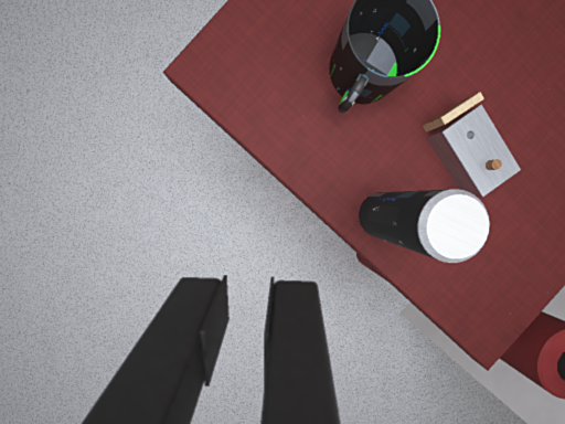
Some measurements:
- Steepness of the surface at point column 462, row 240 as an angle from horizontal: 0°
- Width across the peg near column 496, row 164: 11 millimetres
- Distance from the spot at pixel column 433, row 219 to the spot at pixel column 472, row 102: 183 millimetres
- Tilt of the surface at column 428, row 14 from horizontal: 89°
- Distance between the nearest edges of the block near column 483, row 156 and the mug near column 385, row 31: 68 millimetres
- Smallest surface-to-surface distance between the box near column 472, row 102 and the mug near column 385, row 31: 55 millimetres
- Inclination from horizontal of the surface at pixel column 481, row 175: 1°
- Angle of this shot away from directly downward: 5°
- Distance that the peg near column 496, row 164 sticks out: 9 millimetres
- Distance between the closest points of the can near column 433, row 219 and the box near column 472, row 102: 85 millimetres
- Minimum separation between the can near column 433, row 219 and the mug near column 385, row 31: 93 millimetres
